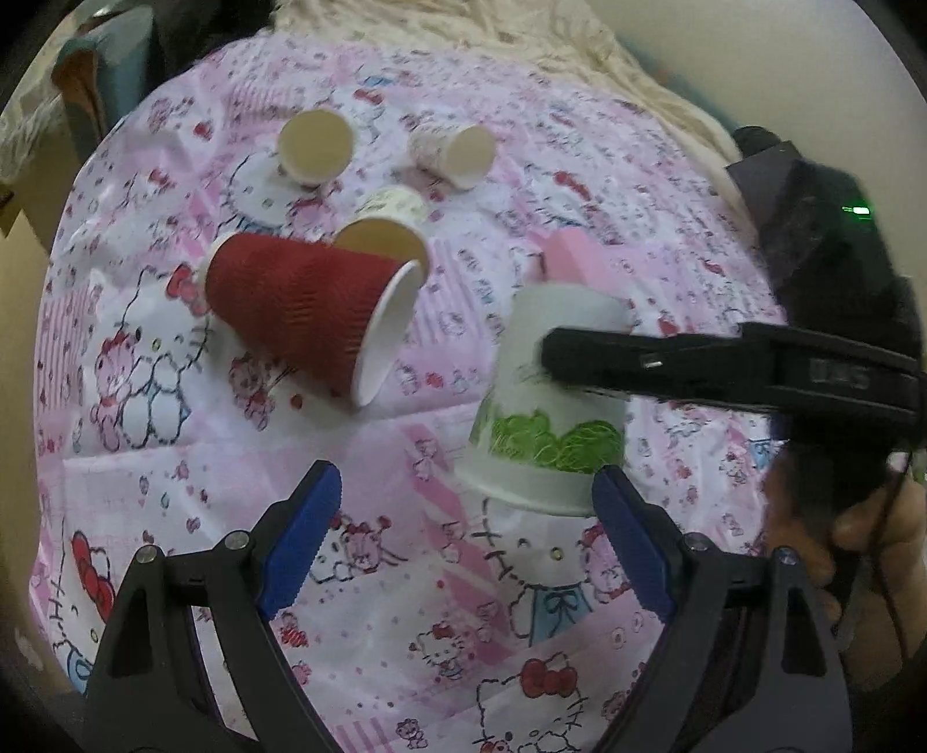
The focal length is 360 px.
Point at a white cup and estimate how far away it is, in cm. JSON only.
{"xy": [539, 443], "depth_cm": 12.2}
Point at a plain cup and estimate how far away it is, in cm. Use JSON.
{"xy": [317, 139], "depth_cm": 23.5}
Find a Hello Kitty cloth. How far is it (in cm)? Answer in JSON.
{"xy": [449, 618], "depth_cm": 17.0}
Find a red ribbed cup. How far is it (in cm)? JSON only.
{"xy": [300, 302], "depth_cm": 16.1}
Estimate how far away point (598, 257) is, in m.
0.29
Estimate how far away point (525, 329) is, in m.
0.13
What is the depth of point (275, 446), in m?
0.19
